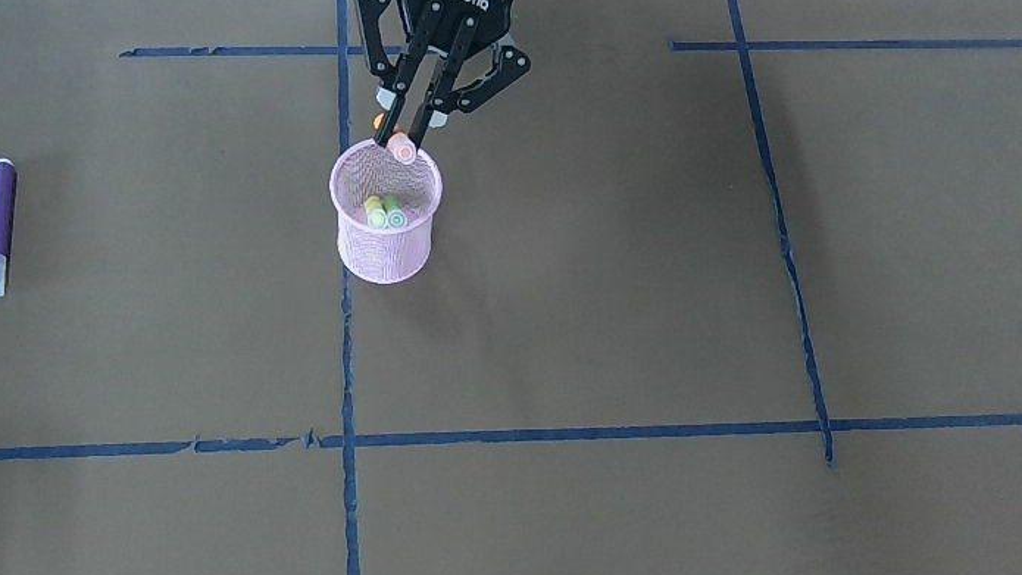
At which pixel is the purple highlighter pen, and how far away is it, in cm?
(3, 190), 90.8 cm
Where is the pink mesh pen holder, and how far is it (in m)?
(386, 221), 0.805 m
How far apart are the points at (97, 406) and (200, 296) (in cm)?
12.7
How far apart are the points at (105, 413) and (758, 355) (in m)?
0.557
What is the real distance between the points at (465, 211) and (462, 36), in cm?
25.9
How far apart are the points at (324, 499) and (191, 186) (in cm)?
31.7
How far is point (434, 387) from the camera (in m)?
0.855
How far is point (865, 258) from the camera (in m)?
0.924
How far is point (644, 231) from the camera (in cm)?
92.5
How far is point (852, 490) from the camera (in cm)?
83.9
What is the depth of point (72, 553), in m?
0.787
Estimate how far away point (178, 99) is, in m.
0.965
